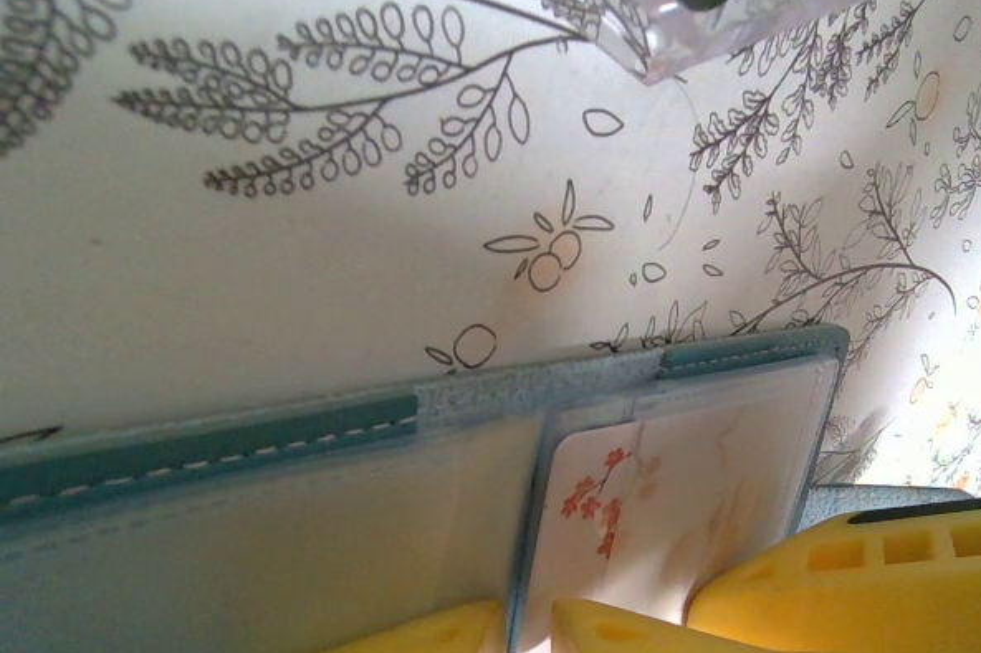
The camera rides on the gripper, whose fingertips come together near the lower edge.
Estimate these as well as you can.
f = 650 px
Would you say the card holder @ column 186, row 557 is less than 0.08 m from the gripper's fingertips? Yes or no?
yes
